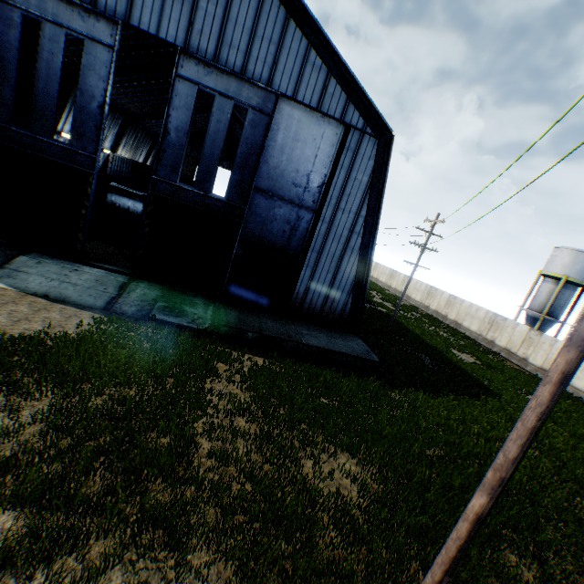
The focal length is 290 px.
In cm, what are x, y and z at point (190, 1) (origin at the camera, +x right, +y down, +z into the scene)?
(-430, -1229, 1235)

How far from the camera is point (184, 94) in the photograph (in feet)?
43.0

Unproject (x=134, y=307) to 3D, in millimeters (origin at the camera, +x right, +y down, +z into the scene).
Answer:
(-6932, 663, 12859)

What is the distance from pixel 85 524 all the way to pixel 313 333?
12.1m

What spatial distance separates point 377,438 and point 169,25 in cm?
1829

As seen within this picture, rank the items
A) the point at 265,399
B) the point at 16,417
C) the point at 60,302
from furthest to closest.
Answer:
the point at 60,302 → the point at 265,399 → the point at 16,417

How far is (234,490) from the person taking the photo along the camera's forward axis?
21.1 ft

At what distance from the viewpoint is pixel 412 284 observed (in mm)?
45438

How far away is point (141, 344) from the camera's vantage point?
32.8 ft

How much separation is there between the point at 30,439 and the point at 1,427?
123 cm

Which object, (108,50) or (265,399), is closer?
(265,399)

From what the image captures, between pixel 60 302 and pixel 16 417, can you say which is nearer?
pixel 16 417

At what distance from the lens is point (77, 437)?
610cm

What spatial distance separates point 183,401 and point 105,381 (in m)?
2.10

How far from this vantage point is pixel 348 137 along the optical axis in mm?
14742

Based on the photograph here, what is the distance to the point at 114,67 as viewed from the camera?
1243cm

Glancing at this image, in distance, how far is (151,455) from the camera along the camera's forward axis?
6125 mm

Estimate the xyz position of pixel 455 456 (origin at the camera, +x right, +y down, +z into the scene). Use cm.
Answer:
(539, 542, 961)

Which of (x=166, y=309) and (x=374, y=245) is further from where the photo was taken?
(x=374, y=245)

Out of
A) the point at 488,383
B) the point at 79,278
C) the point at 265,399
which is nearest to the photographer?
the point at 265,399

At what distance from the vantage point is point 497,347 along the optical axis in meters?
29.7

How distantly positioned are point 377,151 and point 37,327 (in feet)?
53.7

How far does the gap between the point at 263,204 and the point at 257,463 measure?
1193 centimetres
